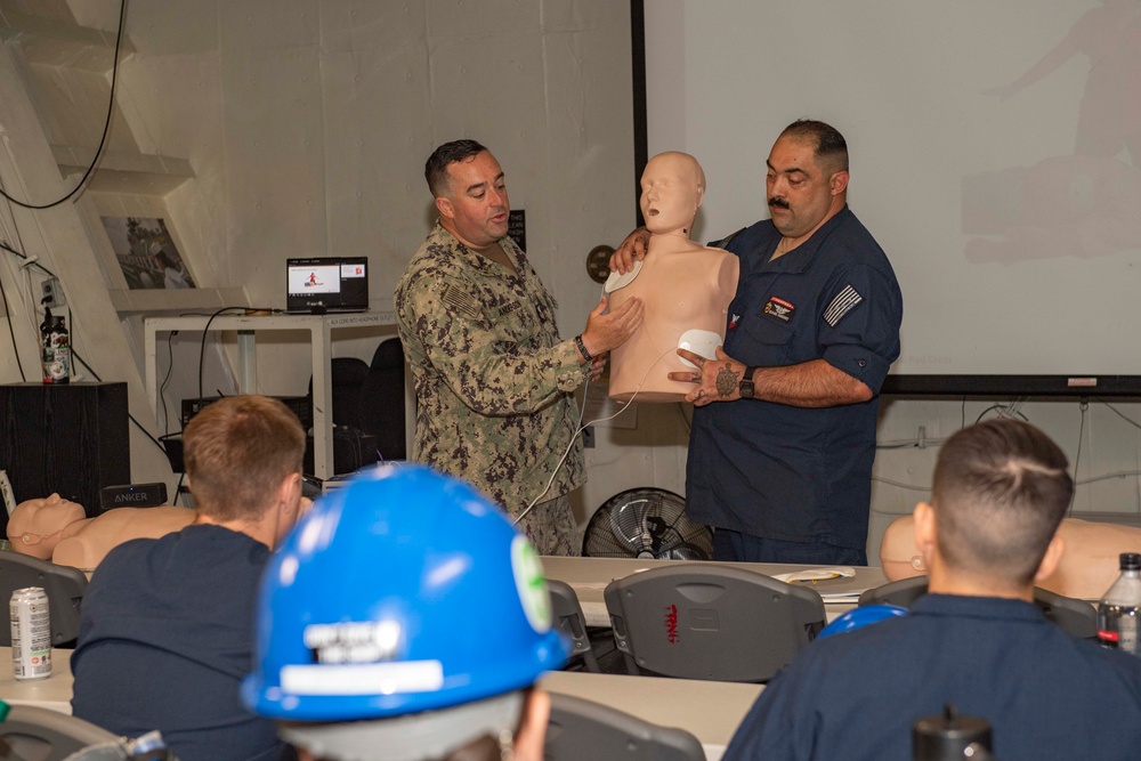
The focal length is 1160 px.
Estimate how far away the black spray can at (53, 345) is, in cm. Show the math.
Edge pixels: (53, 307), (57, 384)
True size ≈ 30.6 cm
Size in the image = √((57 − 53)² + (384 − 307)²) = 77 px
Distance from the camera = focal length × true size ÷ size in the image = 1160 × 30.6 ÷ 77 = 461.0 cm
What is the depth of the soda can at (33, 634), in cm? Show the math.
Edge pixels: (27, 587), (33, 679)
True size ≈ 17.2 cm
Size in the image = √((33 − 27)² + (679 − 587)²) = 92 px
Distance from the camera = focal length × true size ÷ size in the image = 1160 × 17.2 ÷ 92 = 216.9 cm
